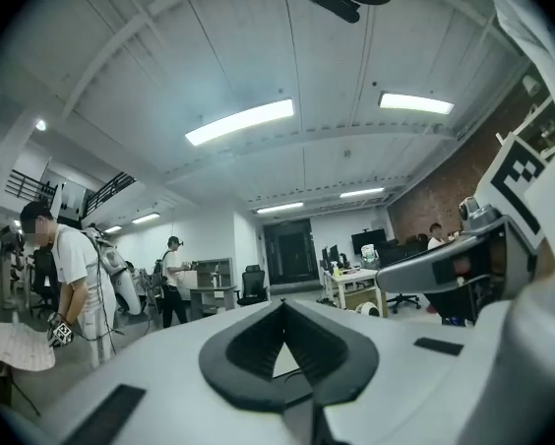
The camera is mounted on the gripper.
<question>I'm wondering how far the spot at pixel (374, 206) is from the spot at pixel (223, 259). Use centimeters. Number only.</question>
<answer>491</answer>
<question>Which of the spot at pixel (328, 184) and the spot at pixel (345, 209) is at the greater distance from the camera?</question>
<answer>spot at pixel (345, 209)</answer>
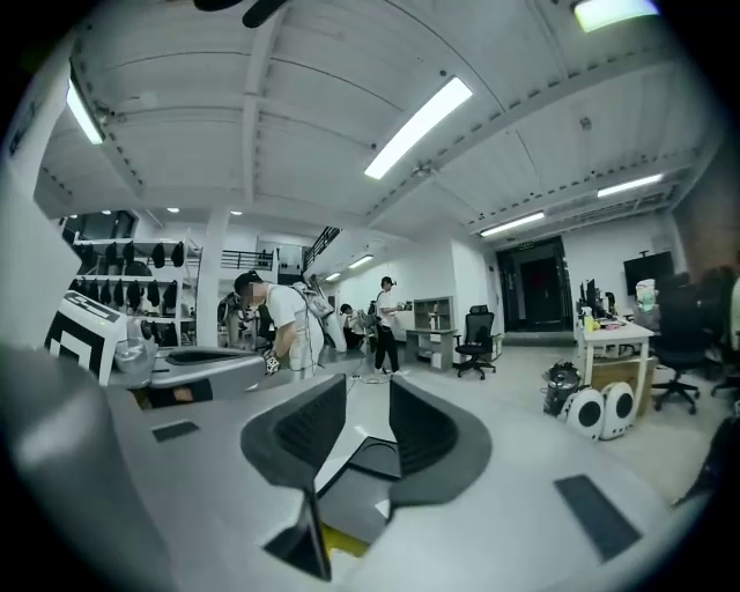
<question>I'm wondering how far the spot at pixel (213, 301) is from the spot at pixel (330, 140). Use centimeters. Number only.</question>
<answer>238</answer>
<question>Which of the spot at pixel (393, 268) and the spot at pixel (330, 140) is at the greater distance from the camera?</question>
<answer>spot at pixel (393, 268)</answer>
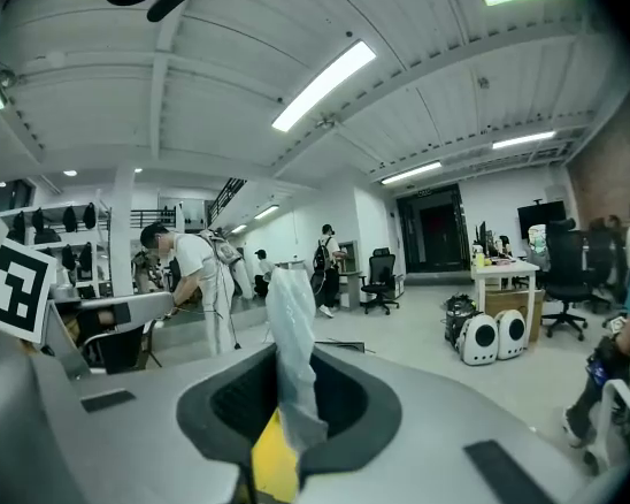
<question>I'm wondering how far the spot at pixel (283, 201) is from the spot at pixel (361, 256). Use centimeters. Number only.</question>
<answer>275</answer>
<question>Which of the spot at pixel (361, 256) and the spot at pixel (268, 130) is at the greater distance from the camera?</question>
<answer>spot at pixel (361, 256)</answer>
